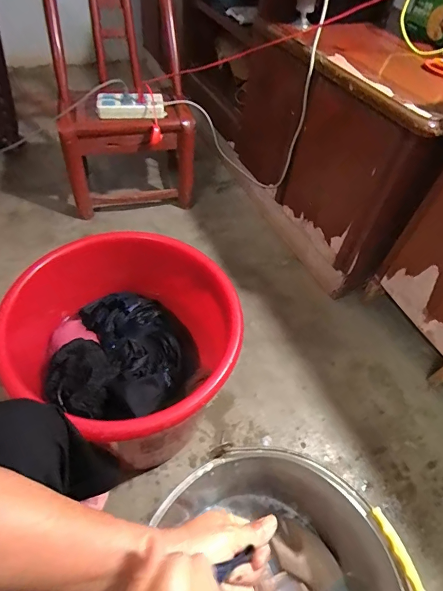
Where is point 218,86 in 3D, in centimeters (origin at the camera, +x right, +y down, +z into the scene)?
(-1.2, -79.6, 137.0)

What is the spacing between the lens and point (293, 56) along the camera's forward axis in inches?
38.13

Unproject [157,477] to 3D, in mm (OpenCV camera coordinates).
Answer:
(-126, 358, 758)

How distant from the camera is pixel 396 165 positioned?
73.5 centimetres

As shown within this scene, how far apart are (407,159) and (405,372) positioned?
20.67 inches

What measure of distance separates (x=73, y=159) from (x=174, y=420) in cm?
84.2

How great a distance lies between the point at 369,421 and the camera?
85.7 centimetres

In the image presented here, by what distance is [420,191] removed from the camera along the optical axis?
792 millimetres

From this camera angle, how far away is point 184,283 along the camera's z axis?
0.720 meters

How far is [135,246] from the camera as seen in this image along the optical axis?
0.677 meters

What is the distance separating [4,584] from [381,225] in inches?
34.36

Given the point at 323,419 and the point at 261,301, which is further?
the point at 261,301

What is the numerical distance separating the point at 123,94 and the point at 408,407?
110.7cm

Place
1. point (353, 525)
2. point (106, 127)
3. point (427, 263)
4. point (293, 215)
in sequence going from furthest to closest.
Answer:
point (293, 215)
point (106, 127)
point (427, 263)
point (353, 525)

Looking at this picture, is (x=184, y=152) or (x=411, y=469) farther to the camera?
(x=184, y=152)

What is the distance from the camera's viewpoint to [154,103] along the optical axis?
1.055 metres

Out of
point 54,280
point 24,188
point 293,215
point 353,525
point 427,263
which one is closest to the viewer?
point 353,525

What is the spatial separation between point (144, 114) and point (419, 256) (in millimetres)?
822

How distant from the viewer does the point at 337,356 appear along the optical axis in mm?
945

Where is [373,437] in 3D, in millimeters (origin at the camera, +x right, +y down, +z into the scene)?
(335, 312, 837)

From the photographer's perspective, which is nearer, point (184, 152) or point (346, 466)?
point (346, 466)

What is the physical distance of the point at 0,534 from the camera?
0.952ft

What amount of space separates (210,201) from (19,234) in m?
0.663
